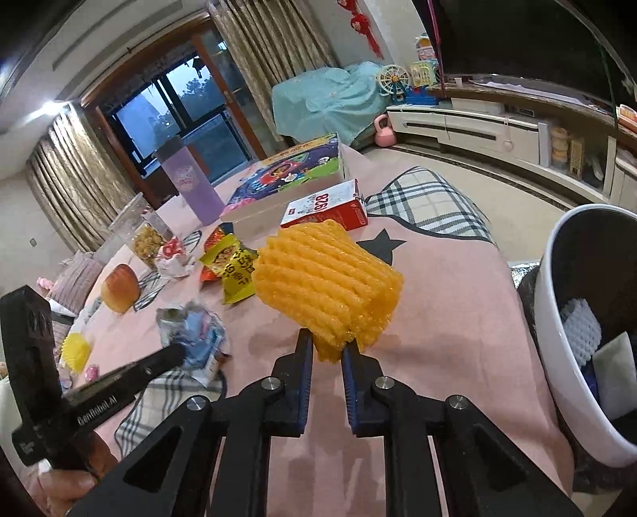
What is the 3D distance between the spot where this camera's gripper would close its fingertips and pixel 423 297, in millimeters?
75

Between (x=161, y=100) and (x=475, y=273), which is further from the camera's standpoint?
(x=161, y=100)

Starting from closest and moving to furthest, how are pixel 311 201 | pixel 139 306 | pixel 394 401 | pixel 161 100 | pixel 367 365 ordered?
pixel 394 401 < pixel 367 365 < pixel 311 201 < pixel 139 306 < pixel 161 100

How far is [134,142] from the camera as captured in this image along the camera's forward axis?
2497 mm

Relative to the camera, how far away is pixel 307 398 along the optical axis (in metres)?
0.080

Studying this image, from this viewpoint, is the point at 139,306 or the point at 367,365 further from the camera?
the point at 139,306

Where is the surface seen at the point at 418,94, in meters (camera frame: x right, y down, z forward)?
(0.614, -1.156, 1.185)

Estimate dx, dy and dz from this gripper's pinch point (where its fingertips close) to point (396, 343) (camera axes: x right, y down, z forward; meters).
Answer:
(0.044, 0.007, 0.014)

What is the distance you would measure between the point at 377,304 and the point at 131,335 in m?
0.376

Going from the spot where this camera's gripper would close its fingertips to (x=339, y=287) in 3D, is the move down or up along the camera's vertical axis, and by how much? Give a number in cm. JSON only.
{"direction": "up", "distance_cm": 3.0}

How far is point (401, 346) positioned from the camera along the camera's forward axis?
140 millimetres

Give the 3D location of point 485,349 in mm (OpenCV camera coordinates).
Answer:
(91, 43, 111)

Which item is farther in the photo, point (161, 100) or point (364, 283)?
point (161, 100)

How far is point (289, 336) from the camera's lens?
18.1cm

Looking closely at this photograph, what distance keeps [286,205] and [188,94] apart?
388.9 cm

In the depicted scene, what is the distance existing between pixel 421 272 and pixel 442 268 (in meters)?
0.017

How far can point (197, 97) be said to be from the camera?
2.582m

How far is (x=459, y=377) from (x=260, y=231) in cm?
28.6

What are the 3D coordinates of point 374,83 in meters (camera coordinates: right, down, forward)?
(0.364, -1.362, 1.341)

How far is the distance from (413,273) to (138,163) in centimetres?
420.3

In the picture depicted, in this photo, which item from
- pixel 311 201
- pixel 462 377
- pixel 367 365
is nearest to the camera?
pixel 367 365

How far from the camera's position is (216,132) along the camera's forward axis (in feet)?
10.074

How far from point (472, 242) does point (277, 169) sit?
291 mm

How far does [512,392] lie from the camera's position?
0.086m

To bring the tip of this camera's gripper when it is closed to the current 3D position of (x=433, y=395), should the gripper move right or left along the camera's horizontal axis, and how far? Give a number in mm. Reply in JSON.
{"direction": "right", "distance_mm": 58}

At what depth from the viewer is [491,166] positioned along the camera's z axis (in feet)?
3.277

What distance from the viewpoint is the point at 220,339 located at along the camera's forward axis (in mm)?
171
